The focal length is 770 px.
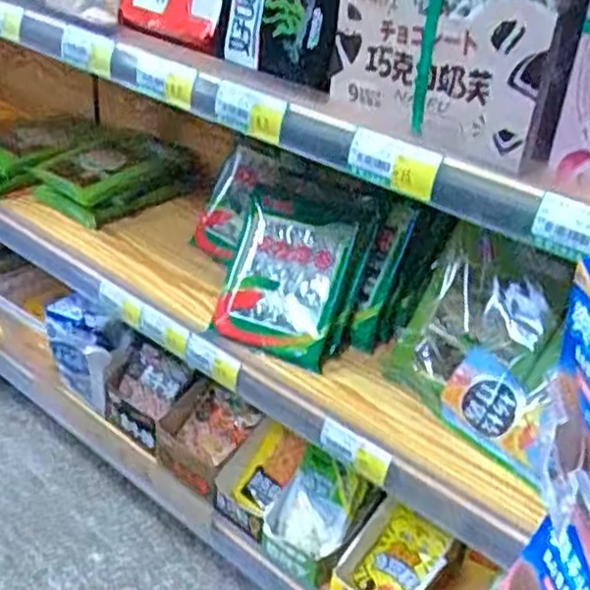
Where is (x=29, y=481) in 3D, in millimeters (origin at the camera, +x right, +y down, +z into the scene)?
(-398, 280, 1142)

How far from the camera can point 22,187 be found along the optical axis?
1.073m

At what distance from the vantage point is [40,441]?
1.200 metres

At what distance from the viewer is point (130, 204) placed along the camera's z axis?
1118mm

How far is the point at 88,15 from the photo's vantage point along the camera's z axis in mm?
822

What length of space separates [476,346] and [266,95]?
1.040 feet

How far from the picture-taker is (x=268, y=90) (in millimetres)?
704

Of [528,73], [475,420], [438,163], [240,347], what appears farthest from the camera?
[240,347]

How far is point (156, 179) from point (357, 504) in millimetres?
537

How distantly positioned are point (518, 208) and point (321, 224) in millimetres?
334

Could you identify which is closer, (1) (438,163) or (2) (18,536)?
(1) (438,163)

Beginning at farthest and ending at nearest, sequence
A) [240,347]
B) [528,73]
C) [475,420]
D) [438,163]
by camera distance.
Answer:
[240,347], [475,420], [438,163], [528,73]

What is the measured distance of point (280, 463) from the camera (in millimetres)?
999

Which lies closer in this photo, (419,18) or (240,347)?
(419,18)

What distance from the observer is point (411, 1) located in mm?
598

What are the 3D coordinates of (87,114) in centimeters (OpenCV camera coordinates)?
(-33.9, -29.6, 125.4)

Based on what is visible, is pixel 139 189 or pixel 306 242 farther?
pixel 139 189

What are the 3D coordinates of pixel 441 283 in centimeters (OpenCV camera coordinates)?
(15.2, -1.2, 81.4)

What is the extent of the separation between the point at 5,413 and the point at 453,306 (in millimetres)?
781

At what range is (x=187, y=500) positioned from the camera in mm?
995

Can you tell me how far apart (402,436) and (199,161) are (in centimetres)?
54.9

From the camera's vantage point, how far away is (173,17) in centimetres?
82.2

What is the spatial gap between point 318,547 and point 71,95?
2.552ft
